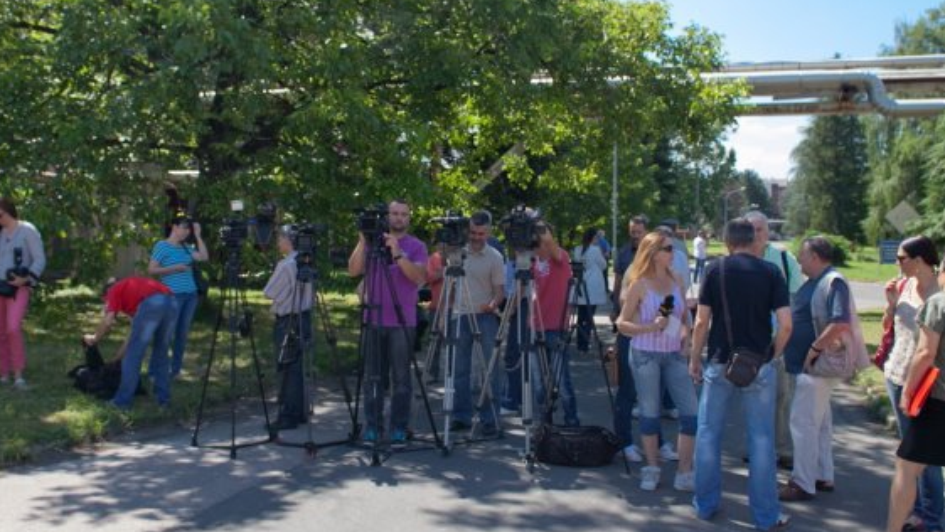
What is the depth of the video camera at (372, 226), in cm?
653.5
